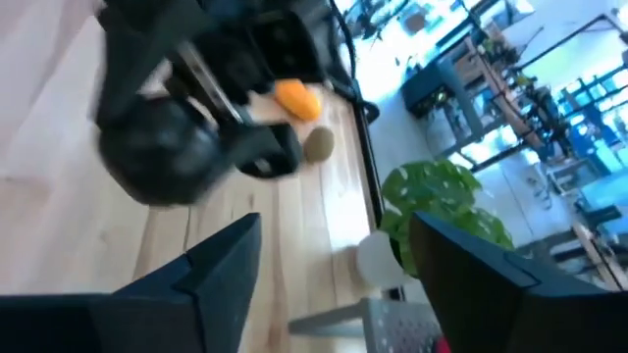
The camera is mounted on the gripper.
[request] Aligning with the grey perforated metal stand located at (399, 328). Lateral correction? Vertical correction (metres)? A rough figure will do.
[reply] right by 0.08; down by 0.20
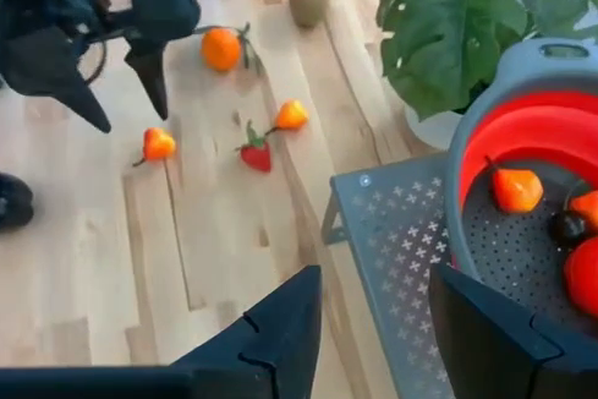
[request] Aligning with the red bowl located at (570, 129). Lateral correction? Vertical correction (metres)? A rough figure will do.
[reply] right by 0.15; up by 0.02
